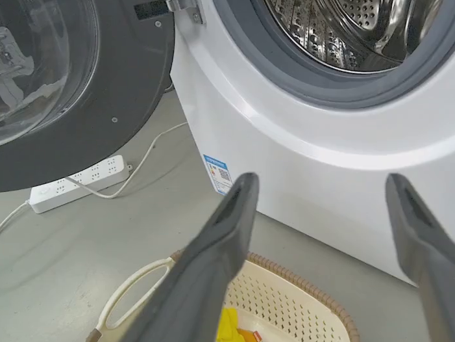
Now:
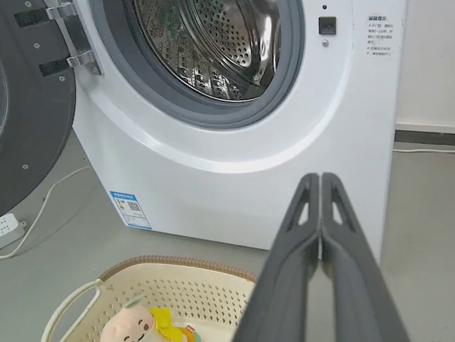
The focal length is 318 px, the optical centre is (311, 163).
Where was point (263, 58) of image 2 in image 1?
[392, 20]
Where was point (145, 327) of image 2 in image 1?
hidden
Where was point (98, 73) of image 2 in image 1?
[200, 22]
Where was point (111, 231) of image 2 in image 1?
[203, 194]
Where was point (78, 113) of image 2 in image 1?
[175, 66]
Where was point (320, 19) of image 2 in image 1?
out of view
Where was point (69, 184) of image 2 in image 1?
[174, 136]
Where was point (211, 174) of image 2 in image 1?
[308, 161]
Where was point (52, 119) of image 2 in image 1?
[146, 72]
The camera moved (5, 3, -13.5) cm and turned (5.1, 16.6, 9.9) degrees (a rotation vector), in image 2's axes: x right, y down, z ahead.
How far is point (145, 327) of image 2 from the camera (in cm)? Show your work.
In image 1: hidden, so can't triangulate
Estimated depth ≈ 44.9 cm
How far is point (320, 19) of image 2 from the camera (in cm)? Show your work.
In image 1: out of view, so can't triangulate
Estimated depth ≈ 40.3 cm
